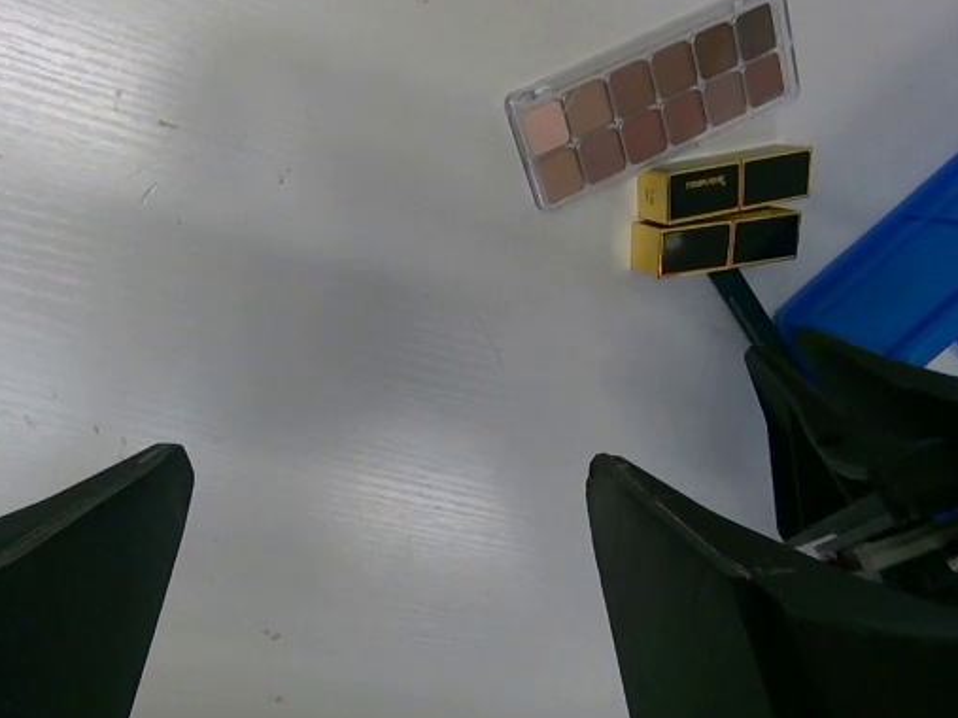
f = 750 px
[request] Tell me the sideways offset of the blue divided plastic bin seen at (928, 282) relative to the end effector.
A. 234mm left
B. 234mm right
[reply] B. 234mm right
[request] How far forward, along the gripper's axis, is the blue divided plastic bin from the tips of the jaws?
A. 335mm
B. 162mm
[reply] B. 162mm
